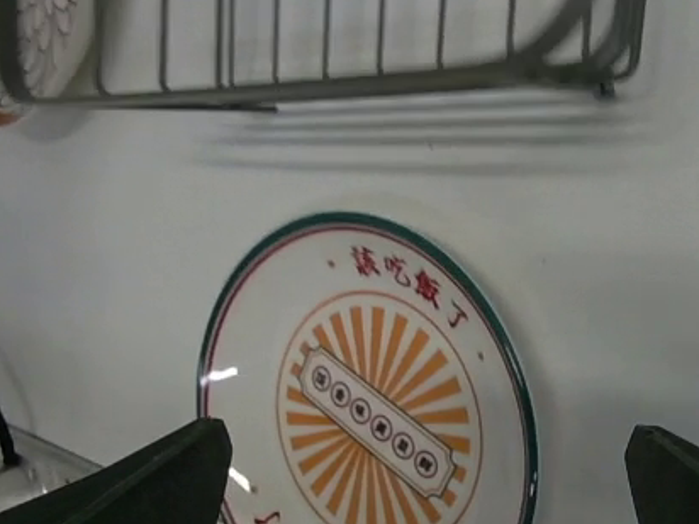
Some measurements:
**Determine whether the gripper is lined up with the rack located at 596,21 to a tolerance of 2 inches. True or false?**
False.

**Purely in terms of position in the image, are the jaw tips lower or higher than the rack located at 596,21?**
Lower.

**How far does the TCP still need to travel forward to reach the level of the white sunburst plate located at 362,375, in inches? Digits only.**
4.5

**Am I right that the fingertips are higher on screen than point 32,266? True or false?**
False.

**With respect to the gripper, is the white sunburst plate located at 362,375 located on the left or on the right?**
left

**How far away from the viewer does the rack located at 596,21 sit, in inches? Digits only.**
9.4

